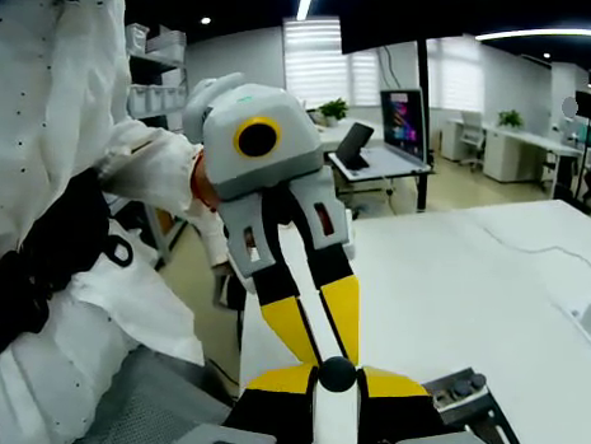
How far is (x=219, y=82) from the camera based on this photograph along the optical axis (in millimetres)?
166

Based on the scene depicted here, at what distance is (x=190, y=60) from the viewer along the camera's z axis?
3698 millimetres

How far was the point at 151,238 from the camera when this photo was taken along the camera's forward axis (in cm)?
188.4

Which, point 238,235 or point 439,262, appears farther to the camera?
point 439,262

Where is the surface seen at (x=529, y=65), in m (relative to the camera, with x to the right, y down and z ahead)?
(4.723, -3.487, 3.323)

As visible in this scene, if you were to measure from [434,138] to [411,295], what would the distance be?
4.763 meters

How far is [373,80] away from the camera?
13.159 ft

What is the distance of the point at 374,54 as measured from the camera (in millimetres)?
3803

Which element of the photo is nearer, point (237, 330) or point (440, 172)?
point (237, 330)

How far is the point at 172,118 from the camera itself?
9.107ft

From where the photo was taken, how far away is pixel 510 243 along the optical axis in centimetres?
50.9

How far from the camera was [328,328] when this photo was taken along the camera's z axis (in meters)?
0.388

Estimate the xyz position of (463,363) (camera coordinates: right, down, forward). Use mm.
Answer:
(225, 194, 280)

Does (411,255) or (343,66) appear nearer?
(411,255)

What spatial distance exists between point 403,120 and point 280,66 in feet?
12.555

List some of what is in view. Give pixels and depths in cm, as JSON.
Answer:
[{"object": "stopper", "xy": [336, 374], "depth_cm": 11.0}, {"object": "vise", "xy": [465, 398], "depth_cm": 19.7}]

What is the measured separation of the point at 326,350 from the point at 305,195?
0.266 metres

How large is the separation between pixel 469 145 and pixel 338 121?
2243mm
